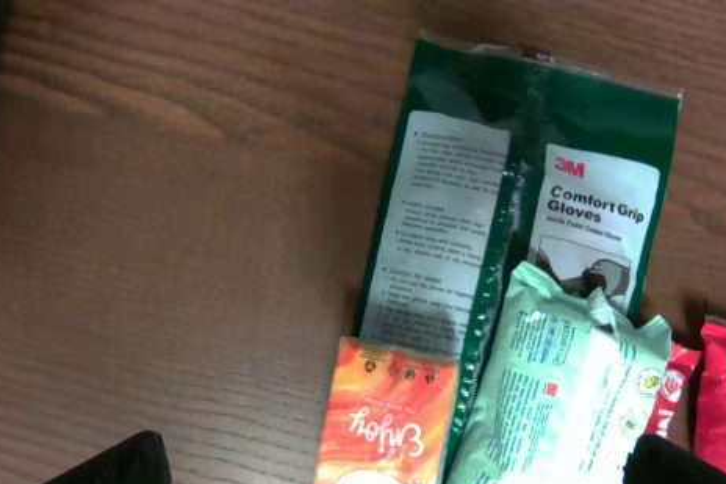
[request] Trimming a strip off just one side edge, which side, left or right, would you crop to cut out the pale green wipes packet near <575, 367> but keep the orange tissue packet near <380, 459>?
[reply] Right.
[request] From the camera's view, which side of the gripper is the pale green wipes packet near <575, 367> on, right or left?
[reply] Right.
